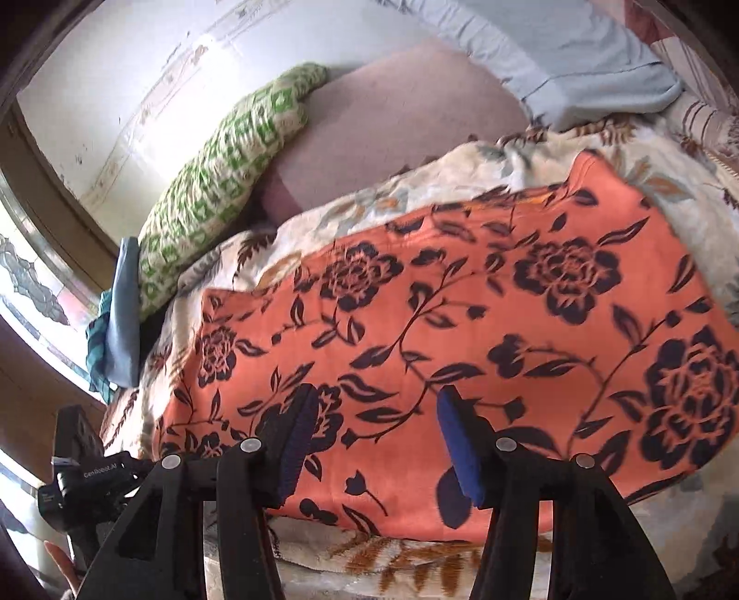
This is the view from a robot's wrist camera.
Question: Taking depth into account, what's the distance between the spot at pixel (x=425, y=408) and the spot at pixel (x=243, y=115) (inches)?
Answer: 20.0

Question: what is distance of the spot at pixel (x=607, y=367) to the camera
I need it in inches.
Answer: 4.6

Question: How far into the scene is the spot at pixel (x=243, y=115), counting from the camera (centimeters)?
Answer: 35.8

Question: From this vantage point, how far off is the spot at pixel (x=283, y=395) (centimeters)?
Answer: 20.8

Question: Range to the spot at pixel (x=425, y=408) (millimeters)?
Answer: 156

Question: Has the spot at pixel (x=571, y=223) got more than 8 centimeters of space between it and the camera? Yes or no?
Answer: yes

